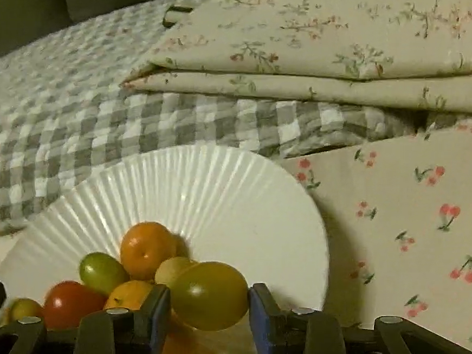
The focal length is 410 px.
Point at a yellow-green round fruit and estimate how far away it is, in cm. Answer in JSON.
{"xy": [210, 295], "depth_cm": 13.1}
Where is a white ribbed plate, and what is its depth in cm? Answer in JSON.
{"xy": [237, 209], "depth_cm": 23.4}
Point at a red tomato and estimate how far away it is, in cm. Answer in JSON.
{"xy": [69, 302], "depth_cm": 20.4}
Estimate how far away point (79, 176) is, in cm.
31.6
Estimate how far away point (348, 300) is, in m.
0.19
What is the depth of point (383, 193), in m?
0.22
